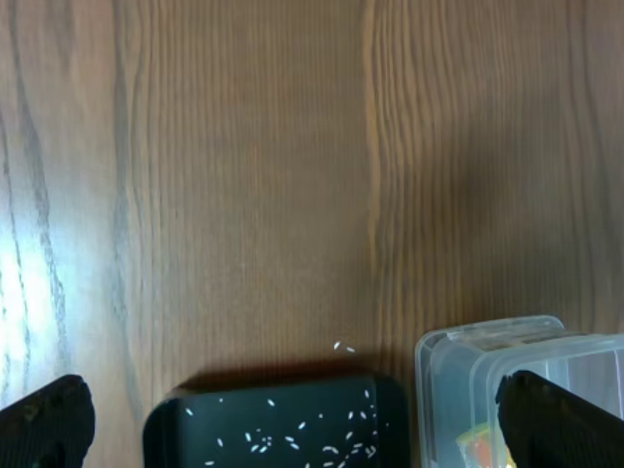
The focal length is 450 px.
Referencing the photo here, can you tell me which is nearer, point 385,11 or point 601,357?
point 601,357

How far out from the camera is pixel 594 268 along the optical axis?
0.426 m

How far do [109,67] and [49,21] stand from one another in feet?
0.168

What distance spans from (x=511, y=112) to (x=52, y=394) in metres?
0.421

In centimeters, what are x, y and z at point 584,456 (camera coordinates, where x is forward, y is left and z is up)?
(7.2, -4.3, -3.5)

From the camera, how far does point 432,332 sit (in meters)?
0.385

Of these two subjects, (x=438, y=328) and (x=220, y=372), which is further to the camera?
(x=438, y=328)

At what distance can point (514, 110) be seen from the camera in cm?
40.9

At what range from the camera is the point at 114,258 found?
0.325 metres

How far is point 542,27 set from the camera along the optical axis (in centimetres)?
41.6

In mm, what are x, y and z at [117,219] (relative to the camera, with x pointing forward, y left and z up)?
(325, 143, 11)

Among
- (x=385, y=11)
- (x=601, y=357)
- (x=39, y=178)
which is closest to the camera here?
(x=39, y=178)

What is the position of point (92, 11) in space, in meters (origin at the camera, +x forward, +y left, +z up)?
(0.322, 0.160, 0.162)

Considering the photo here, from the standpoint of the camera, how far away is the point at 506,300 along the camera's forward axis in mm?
403

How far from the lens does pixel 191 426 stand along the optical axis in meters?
0.332

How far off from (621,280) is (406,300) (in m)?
0.219

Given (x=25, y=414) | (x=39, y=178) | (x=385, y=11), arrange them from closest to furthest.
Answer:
(x=25, y=414) < (x=39, y=178) < (x=385, y=11)

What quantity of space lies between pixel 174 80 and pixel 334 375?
0.260 meters

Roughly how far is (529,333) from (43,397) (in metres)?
0.391

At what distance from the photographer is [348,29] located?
37.0cm

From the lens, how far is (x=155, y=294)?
332 millimetres

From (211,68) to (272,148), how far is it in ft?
0.248

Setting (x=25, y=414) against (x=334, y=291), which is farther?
(x=334, y=291)
